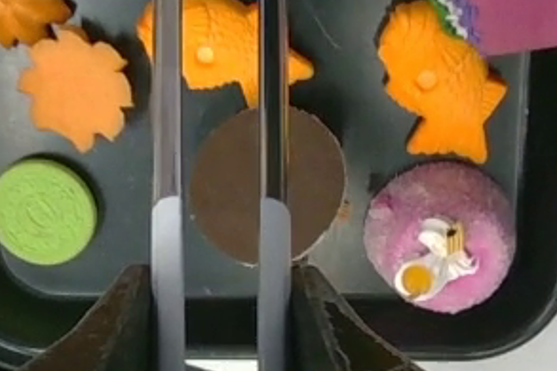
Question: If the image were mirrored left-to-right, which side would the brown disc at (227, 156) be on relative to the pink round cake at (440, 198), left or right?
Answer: Right.

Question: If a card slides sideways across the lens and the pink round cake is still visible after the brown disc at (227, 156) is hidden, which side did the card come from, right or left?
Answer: Left.

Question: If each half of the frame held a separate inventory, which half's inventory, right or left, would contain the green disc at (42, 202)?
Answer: Left.

